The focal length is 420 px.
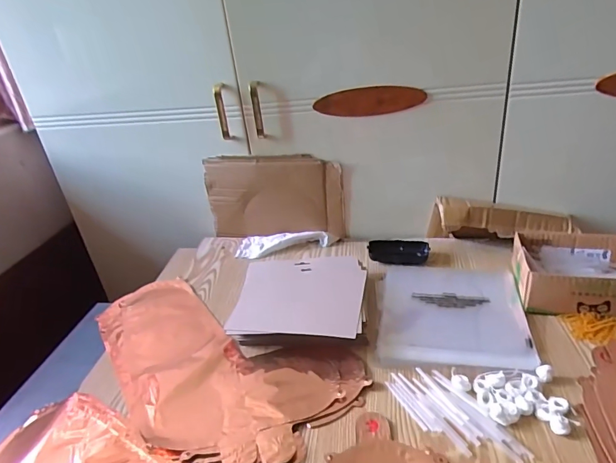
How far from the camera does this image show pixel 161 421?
1.720 ft

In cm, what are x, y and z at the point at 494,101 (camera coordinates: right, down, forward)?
(32.2, -22.5, 72.6)

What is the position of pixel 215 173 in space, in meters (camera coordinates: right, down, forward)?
(-0.188, -0.118, 0.858)

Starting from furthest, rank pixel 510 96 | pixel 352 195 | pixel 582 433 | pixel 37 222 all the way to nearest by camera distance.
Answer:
pixel 37 222
pixel 352 195
pixel 510 96
pixel 582 433

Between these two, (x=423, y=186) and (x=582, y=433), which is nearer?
(x=582, y=433)

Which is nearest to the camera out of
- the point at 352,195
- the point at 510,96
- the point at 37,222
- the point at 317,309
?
the point at 317,309

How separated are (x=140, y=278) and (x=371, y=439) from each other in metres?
0.962

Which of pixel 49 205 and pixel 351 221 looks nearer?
pixel 351 221

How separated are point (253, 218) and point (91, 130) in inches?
21.20

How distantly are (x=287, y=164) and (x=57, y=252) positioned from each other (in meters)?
0.693

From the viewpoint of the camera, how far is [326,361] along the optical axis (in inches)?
23.21

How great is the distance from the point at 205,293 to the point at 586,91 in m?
0.733

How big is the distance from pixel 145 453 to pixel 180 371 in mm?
121

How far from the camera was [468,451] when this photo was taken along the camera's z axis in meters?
0.457

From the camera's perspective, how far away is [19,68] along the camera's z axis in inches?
39.57

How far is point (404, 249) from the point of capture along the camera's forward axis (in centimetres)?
78.7

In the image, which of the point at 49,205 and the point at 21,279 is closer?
the point at 21,279

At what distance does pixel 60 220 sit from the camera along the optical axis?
3.877 feet

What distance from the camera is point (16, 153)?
1044 millimetres

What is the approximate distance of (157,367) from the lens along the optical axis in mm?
608

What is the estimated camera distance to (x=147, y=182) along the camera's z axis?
129.3cm

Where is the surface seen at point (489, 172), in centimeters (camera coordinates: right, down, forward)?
(33.8, -11.1, 78.4)

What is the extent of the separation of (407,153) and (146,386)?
0.584 m
